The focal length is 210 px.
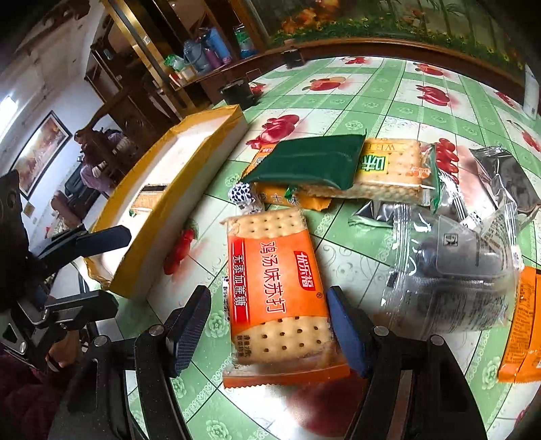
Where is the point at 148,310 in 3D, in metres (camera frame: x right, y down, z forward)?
(-0.122, 0.079, 0.178)

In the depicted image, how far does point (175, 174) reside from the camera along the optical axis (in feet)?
0.979

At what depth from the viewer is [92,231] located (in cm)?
25.6

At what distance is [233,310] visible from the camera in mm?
109

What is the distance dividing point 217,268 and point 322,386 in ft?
0.410

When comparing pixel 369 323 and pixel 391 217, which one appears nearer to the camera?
pixel 369 323

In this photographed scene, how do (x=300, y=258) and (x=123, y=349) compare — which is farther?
(x=300, y=258)

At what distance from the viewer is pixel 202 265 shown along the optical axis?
182 millimetres

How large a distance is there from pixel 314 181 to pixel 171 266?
0.163 m

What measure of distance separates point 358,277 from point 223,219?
0.137 metres

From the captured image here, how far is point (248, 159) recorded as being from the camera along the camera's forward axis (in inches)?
9.72

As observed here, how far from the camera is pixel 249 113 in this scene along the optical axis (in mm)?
338

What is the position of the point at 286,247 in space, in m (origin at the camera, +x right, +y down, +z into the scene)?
(0.012, 0.009, 0.131)

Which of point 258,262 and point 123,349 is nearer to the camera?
point 123,349

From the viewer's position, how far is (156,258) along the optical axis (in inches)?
7.70

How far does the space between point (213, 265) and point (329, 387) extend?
5.26 inches

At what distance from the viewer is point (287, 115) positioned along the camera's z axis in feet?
0.918
